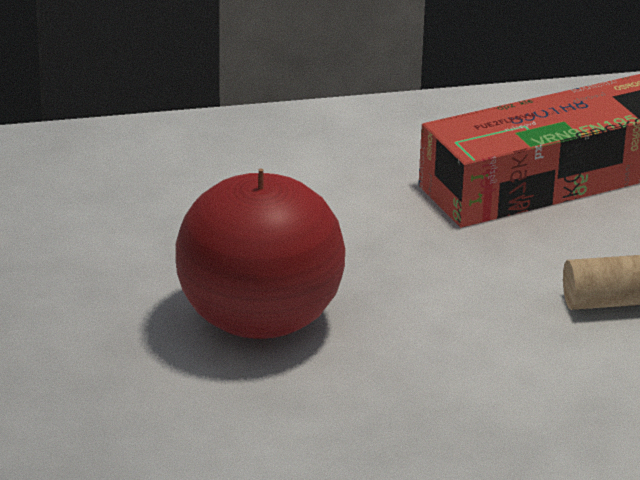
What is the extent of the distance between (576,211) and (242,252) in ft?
0.760

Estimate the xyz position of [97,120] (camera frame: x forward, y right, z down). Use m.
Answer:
(1.280, -0.126, -0.068)

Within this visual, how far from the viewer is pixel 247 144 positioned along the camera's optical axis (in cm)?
126.1

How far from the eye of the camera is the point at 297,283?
1.062m

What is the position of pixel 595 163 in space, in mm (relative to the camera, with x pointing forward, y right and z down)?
(1211, 148, -41)

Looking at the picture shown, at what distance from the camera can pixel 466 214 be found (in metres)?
1.188

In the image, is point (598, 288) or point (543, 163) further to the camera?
point (543, 163)

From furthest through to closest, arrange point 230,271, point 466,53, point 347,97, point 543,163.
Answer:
point 466,53
point 347,97
point 543,163
point 230,271

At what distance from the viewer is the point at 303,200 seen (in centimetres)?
107.5

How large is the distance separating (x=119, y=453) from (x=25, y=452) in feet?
0.139

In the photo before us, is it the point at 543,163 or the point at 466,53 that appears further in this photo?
the point at 466,53

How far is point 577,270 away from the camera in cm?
111.5

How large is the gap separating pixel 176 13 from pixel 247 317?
1.394 m

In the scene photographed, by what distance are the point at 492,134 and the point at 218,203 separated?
7.50 inches

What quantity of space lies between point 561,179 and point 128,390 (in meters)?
0.280

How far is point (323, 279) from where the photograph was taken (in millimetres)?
1071

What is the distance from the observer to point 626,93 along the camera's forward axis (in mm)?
1237

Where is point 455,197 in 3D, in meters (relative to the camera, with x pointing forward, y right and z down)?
(1.188, 0.071, -0.022)

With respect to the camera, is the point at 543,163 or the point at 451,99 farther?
the point at 451,99

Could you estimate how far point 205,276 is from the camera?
41.94 inches

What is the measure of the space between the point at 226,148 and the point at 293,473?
29.0 cm

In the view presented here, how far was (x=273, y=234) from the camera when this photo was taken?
105.7 centimetres

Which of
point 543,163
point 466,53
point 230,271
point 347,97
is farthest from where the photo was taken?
point 466,53
